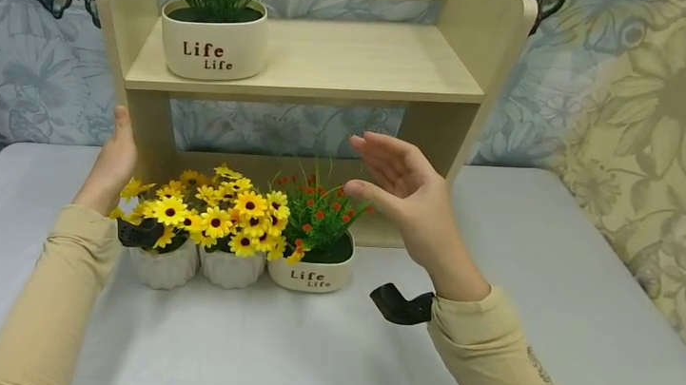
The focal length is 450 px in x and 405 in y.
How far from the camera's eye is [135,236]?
43.8 cm

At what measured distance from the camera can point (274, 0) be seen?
0.598 meters

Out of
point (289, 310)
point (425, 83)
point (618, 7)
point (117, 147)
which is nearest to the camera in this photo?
point (117, 147)

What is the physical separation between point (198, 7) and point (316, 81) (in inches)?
6.01

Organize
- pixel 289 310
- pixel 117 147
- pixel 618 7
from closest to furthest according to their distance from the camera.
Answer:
pixel 117 147 → pixel 289 310 → pixel 618 7

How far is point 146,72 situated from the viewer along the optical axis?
45.1cm

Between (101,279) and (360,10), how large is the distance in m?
0.509

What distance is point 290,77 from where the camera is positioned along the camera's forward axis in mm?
481

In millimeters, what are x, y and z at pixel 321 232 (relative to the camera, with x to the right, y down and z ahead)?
(-27, 53, 554)

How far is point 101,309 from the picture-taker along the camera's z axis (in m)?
0.537

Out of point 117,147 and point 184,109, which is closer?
point 117,147

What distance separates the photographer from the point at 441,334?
0.426 meters

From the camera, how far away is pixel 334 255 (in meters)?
0.610

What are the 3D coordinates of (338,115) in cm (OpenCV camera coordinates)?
(-0.6, -14.5, 75.9)

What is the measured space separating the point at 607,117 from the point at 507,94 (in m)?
0.136

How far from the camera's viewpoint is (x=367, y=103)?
2.397 feet

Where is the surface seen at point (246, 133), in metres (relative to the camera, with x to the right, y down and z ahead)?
(-0.174, -0.119, 0.800)

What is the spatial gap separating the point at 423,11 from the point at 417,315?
44.5cm

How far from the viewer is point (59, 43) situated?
1.922 feet

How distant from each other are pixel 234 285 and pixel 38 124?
1.632 feet

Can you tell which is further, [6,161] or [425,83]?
[6,161]

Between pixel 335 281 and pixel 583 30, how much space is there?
54.7 centimetres
